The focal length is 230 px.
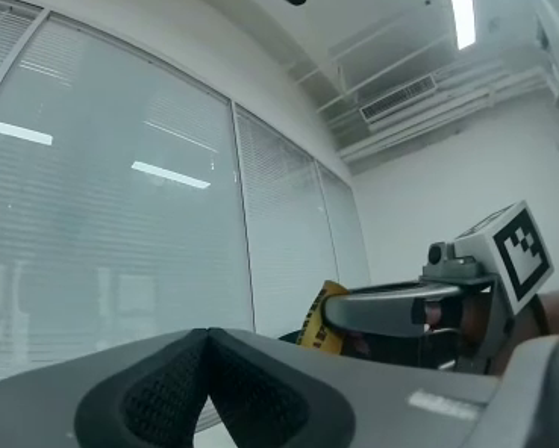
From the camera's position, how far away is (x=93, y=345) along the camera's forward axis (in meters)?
0.412

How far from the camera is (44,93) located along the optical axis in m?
0.392

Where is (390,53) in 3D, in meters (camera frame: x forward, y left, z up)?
(2.001, -1.214, 1.658)

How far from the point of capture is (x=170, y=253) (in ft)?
2.233

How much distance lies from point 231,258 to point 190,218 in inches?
9.41

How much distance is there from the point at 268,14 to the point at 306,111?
0.957 meters

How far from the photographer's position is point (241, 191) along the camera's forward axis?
1069 mm

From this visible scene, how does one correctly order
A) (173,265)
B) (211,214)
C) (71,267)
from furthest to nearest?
(211,214), (173,265), (71,267)

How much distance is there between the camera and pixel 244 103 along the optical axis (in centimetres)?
129.0

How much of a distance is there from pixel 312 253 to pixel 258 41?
6.320 feet

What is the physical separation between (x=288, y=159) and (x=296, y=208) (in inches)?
14.18

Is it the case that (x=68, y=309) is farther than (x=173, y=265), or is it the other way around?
(x=173, y=265)

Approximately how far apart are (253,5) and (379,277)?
9.136ft

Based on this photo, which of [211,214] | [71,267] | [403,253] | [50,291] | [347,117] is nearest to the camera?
[50,291]

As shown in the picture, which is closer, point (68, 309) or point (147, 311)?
point (68, 309)

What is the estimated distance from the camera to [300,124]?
192.5cm

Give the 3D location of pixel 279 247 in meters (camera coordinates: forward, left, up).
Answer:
(1.203, -0.002, -0.122)

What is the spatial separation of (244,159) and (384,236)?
1.887 metres

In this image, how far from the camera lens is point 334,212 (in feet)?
6.430

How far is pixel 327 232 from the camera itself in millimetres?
1763

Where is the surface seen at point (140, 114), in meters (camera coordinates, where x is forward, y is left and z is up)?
(0.691, 0.499, 0.422)

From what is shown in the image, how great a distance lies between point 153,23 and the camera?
839mm

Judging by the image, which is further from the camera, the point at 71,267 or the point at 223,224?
the point at 223,224
